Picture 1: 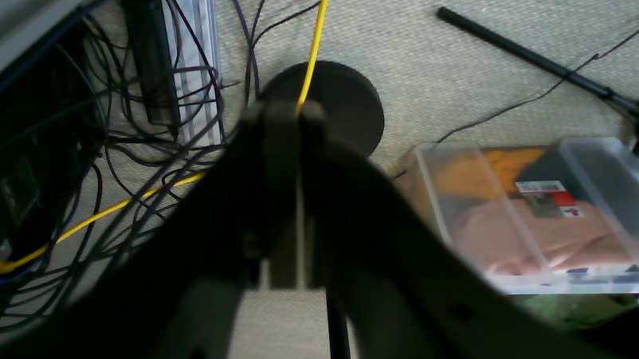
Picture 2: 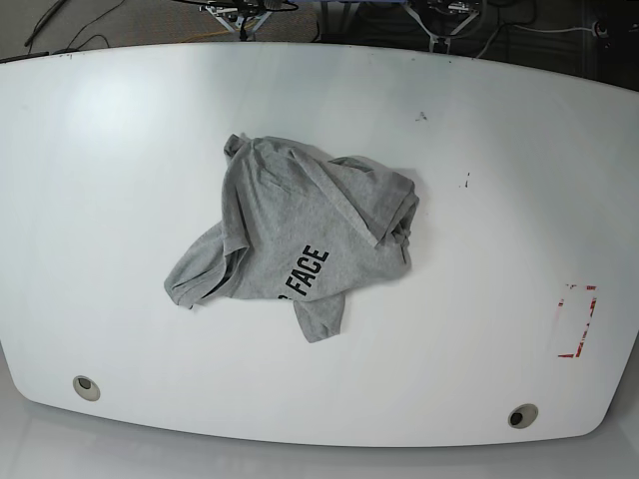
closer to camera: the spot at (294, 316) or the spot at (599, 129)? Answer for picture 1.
spot at (599, 129)
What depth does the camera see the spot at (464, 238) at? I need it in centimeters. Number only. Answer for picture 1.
67.1
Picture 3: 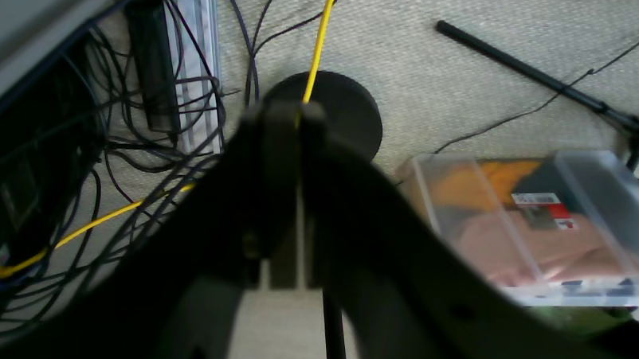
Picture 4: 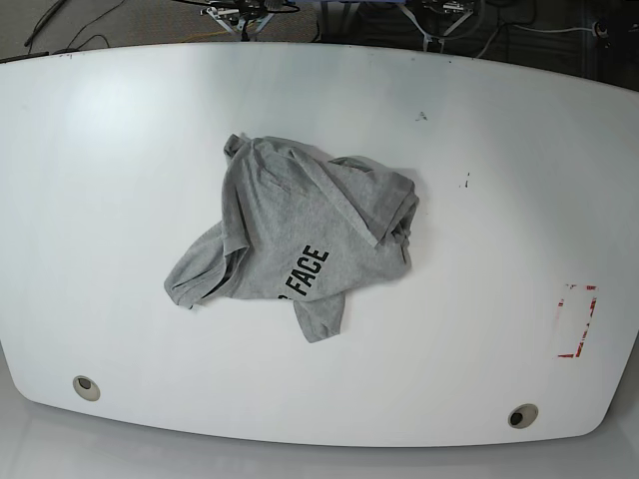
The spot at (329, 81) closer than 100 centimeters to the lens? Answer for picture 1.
Yes.
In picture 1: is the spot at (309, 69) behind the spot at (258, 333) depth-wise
No.
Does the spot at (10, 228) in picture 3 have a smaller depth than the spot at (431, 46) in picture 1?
Yes.
